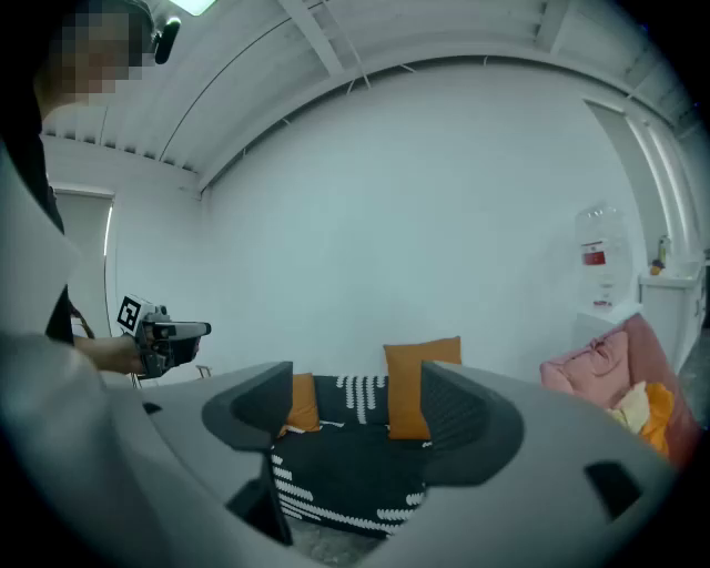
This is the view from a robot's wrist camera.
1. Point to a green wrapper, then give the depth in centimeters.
I can't spot any green wrapper.
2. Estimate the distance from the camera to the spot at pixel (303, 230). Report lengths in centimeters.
Its depth is about 105.3 centimetres.
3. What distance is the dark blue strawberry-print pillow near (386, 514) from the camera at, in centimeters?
I can't tell, because I don't see any dark blue strawberry-print pillow.
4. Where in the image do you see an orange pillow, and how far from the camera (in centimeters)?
(405, 388), 70.7 centimetres
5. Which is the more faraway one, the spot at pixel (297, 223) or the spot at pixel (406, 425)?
That would be the spot at pixel (297, 223).
